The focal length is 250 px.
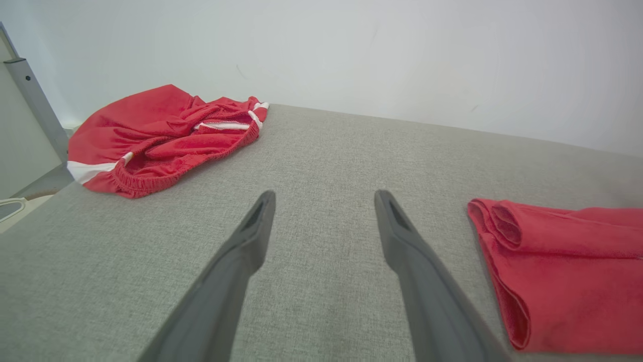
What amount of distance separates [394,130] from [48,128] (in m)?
0.919

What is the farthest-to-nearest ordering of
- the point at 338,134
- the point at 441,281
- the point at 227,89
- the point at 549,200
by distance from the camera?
1. the point at 227,89
2. the point at 338,134
3. the point at 549,200
4. the point at 441,281

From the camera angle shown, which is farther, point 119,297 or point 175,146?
point 175,146

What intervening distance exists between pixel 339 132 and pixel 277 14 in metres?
0.359

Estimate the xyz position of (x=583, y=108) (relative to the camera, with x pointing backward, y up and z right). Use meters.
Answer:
(-0.535, 0.195, 0.618)

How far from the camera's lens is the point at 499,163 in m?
0.316

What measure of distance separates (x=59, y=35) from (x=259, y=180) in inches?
32.14

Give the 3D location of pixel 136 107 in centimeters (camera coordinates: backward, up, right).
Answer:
(-31.2, 11.1, -24.2)

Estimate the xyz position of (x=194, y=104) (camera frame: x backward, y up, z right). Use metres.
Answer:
(-0.351, 0.127, -0.185)

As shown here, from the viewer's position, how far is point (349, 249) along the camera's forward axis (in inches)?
7.93

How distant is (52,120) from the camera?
0.645 metres

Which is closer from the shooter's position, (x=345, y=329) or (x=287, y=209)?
(x=345, y=329)

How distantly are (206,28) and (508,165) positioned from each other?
0.660m

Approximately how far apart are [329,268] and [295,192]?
0.090m

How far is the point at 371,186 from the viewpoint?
25.8cm

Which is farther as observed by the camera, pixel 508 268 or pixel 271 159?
pixel 271 159

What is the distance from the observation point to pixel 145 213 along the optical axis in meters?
0.222

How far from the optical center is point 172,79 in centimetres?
62.1

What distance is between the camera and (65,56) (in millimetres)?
620

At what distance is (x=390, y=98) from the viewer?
22.96 inches

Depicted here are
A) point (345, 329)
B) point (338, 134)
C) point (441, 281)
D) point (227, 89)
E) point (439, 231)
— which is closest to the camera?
point (441, 281)

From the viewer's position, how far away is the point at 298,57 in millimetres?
558

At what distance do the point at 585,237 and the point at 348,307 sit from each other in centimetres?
19.1
